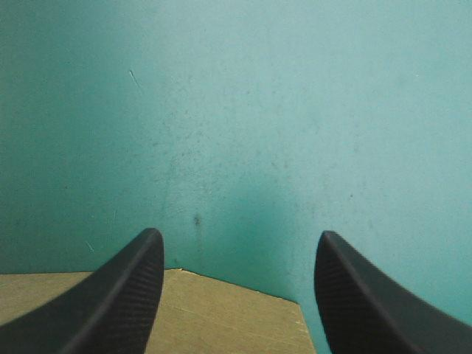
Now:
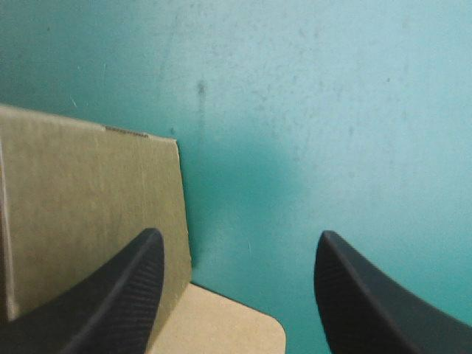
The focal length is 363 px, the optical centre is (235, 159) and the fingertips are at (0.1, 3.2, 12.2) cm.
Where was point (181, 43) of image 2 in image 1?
[176, 185]
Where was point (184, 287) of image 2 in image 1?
out of view
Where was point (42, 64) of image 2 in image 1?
[62, 217]
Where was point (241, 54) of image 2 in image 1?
[227, 189]
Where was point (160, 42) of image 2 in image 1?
[159, 186]
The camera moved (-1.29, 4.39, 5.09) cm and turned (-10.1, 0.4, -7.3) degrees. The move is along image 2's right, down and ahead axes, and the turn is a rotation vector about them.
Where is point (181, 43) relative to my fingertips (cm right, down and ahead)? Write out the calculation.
Same point in image 1: (176, 185)
Lens distortion: small
Corrected for the turn = (176, 185) rotated by (10.1, -0.4, 7.3) degrees = (174, 113)
Parallax in y = 113 - 43 = 70 px
Pixels from centre = 113 - 159 = -46 px
Depth = (focal length * move down - pixels from centre * move ahead) / parallax = (363 * 4.39 - (-46) * 5.09) / 70 = (1593.57 - (-234.14)) / 70 = 1827.71 / 70 = 26.1 cm
Right of the camera = (x - centre x) * depth / focal length = (181 - 235) * 26.1 / 363 = -3.9 cm
Down from the camera = (y - centre y) * depth / focal length = (43 - 159) * 26.1 / 363 = -8.3 cm
Offset = (right, down, depth) - fingertips = (-3.9, -8.3, 26.1) - (0.1, 3.2, 12.2) = (-4.0, -11.5, 13.9) cm
If I closed now, would that point be between the fingertips? no
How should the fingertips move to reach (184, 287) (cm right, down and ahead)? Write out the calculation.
Same point in image 1: out of view, so can't triangulate
Depth ≈ 26.8 cm
Right of the camera ≈ -3.7 cm
Down from the camera ≈ 9.3 cm
Offset = (right, down, depth) - fingertips = (-3.7, 9.3, 26.8) - (0.1, 3.2, 12.2) = (-3.8, 6.1, 14.6) cm
If I closed now, would that point be between the fingertips? no
